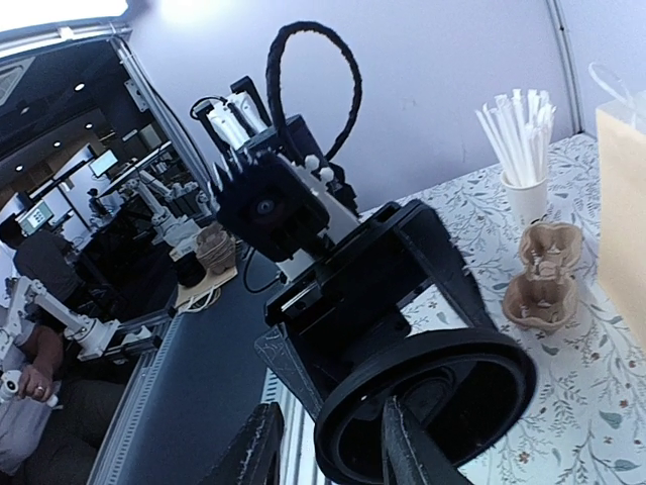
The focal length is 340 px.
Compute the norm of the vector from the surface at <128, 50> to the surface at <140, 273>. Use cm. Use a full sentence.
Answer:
The straight-line distance between the surface at <128, 50> and the surface at <140, 273> is 302.7 centimetres.
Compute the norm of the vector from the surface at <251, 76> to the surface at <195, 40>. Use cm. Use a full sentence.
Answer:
The straight-line distance between the surface at <251, 76> and the surface at <195, 40> is 17.0 centimetres.
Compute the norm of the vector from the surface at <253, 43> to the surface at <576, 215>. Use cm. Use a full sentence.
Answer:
The straight-line distance between the surface at <253, 43> and the surface at <576, 215> is 77.2 centimetres.
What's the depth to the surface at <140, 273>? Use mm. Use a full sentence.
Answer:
Seen from the camera, the surface at <140, 273> lies at a depth of 3234 millimetres.
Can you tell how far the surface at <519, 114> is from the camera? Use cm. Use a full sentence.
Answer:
The surface at <519, 114> sits 48.1 centimetres from the camera.
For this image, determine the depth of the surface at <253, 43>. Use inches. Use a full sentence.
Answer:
The depth of the surface at <253, 43> is 27.5 inches.
